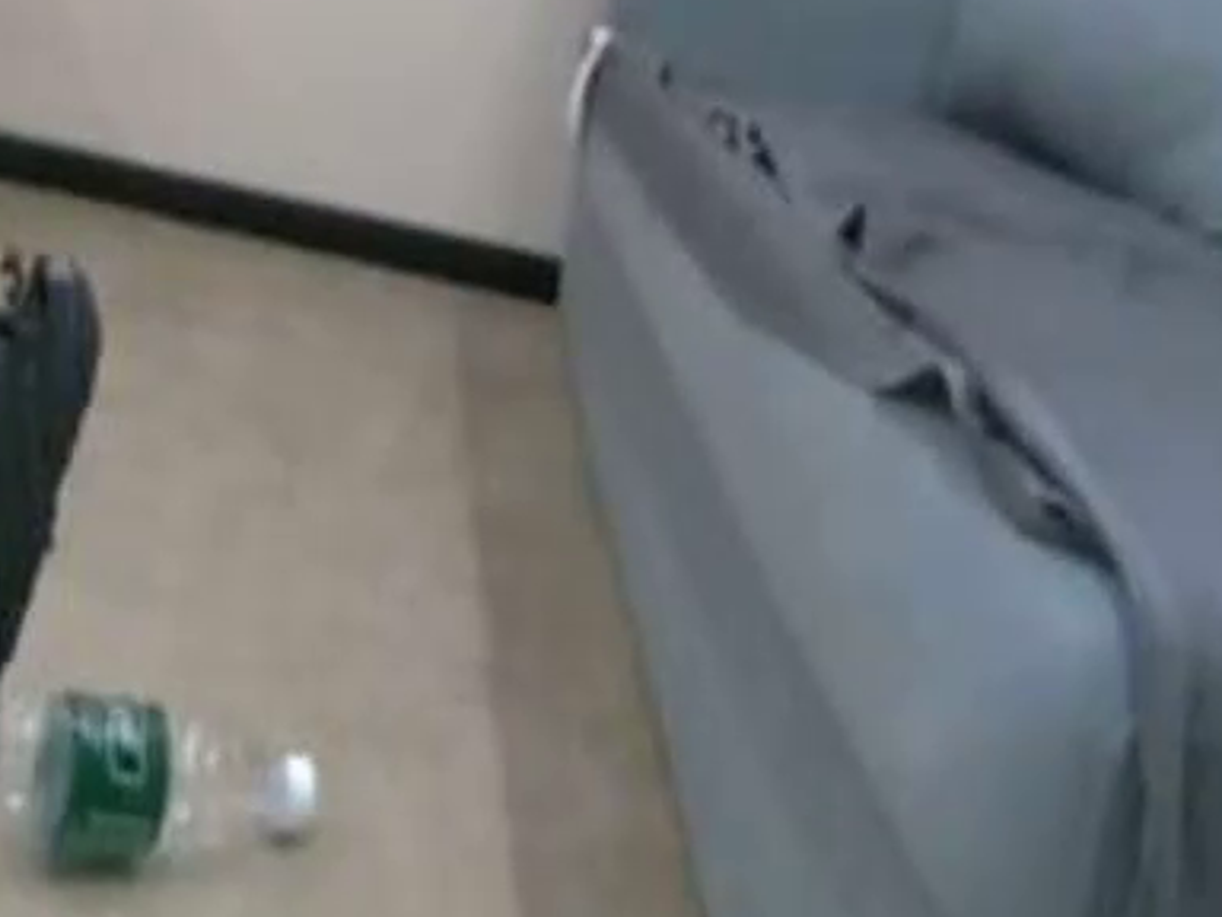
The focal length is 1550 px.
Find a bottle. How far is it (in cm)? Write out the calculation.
Pixel: (125, 788)
Endpoints: (17, 781), (316, 781)
Span in the image = 316 - 17 = 299 px
Actual span ≈ 15.8 cm
Depth = focal length · actual span / span in the image = 1550 · 15.8 / 299 = 81.9 cm
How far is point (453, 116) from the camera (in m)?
1.942
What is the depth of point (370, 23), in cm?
191.1
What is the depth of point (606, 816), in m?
0.979
